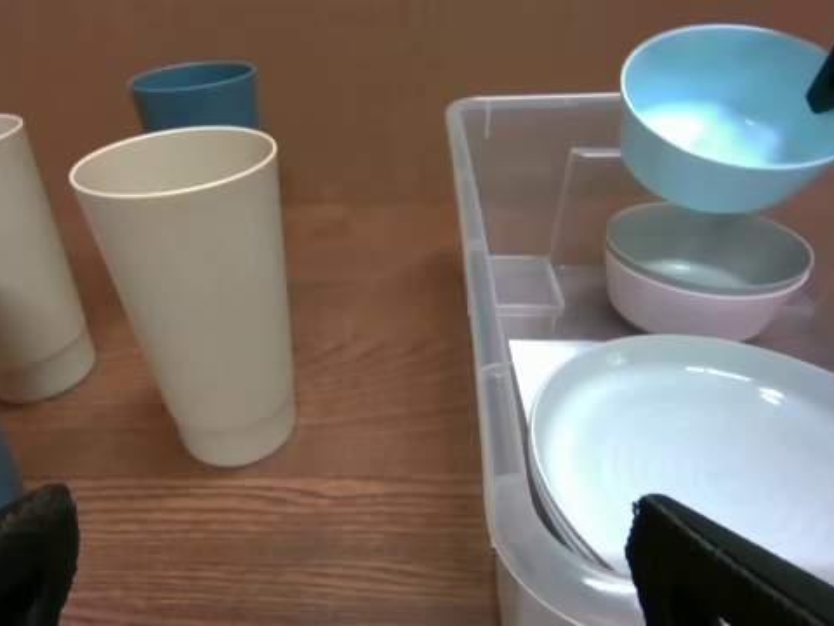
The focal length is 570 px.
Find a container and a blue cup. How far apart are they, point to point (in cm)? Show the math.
Container: pixel (548, 183), depth ≈ 43.4 cm
Blue cup: pixel (191, 94), depth ≈ 36.7 cm
Offset in the image plane ≈ 25.9 cm
Depth offset = 43.4 − 36.7 = 6.7 cm
Straight-line distance = √(offset in the image plane² + depth offset²) = √(25.9² + 6.7²) = 26.8 cm
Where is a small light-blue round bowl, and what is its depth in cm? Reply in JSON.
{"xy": [728, 145], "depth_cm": 34.1}
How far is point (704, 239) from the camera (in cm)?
40.9
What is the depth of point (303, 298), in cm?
45.9
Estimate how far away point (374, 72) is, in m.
0.54
